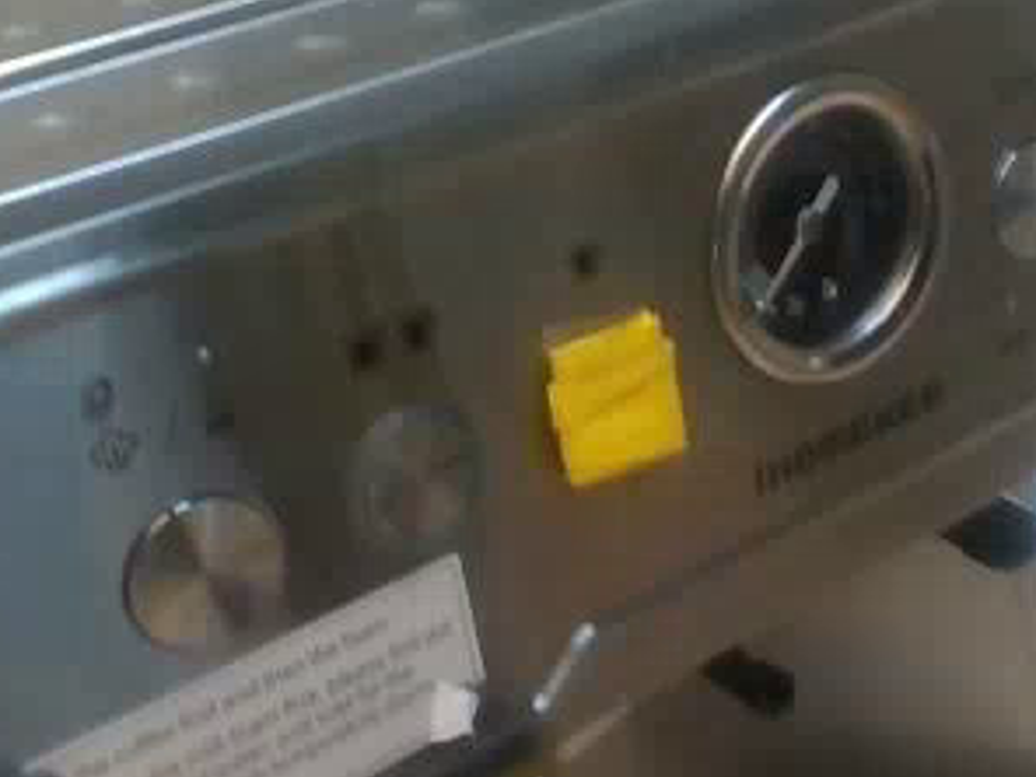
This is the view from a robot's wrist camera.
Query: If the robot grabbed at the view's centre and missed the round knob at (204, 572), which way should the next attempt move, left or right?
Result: left
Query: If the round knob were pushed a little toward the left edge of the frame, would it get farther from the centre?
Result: yes
